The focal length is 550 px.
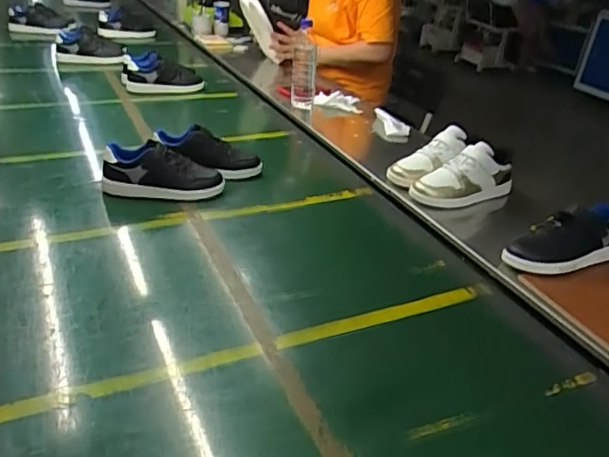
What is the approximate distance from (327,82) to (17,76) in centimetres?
105.8

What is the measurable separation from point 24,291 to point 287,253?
0.403 meters

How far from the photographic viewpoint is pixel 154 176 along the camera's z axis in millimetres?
1045

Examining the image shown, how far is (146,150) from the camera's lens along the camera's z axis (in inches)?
39.70

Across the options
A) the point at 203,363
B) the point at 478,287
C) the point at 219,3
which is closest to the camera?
the point at 203,363

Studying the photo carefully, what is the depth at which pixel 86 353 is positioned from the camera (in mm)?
685

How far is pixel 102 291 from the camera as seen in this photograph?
31.32 inches

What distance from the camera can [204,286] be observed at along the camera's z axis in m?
0.822

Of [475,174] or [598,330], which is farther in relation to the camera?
[475,174]

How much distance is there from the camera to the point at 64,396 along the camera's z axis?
61.9 centimetres

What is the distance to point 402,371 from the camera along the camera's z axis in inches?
27.39

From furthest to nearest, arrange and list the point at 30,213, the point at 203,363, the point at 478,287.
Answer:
the point at 30,213
the point at 478,287
the point at 203,363

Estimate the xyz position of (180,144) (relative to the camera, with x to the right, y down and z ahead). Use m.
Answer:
(-0.247, -0.168, 1.081)

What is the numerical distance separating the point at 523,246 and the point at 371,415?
0.410m

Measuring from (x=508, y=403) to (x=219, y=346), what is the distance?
1.200 feet

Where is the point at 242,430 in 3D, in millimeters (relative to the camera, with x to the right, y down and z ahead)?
(-69, 223, 603)

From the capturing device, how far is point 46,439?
56.2cm

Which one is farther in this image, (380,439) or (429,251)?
(429,251)

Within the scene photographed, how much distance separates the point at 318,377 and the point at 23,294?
443mm

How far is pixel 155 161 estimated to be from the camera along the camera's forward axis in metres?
1.023

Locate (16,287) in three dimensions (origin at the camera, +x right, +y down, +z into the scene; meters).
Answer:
(-0.426, 0.087, 0.789)

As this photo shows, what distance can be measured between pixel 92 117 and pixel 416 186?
1.052 meters

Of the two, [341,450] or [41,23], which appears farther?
[41,23]
